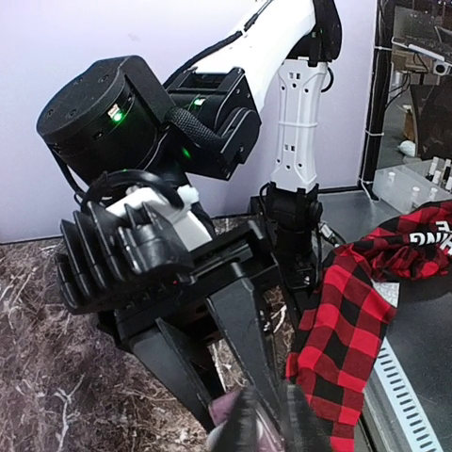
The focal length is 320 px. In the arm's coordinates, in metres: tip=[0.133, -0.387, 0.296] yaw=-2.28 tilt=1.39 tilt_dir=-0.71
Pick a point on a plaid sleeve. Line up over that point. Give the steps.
Plaid sleeve: at (339, 338)
Where the gripper would land: below the picture
Gap right in the picture ~ 0.097 m
Gap up in the picture ~ 0.205 m
Picture right, in the arm's axes = (cos(yaw), sin(yaw)) = (cos(-2.28), sin(-2.28)) = (-0.651, -0.759)
Picture up, in the arm's axes = (-sin(yaw), cos(yaw)) = (0.759, -0.651)
Move = gap right * picture right + gap up * picture up = 0.097 * (-0.651, -0.759) + 0.205 * (0.759, -0.651) = (0.092, -0.207) m
New position = tip + move = (0.133, -0.387) + (0.092, -0.207) = (0.225, -0.594) m
Distance to move = sqrt(0.092**2 + (-0.207)**2) = 0.227 m
Lined up already (within 0.02 m)? 0.227 >= 0.02, so no
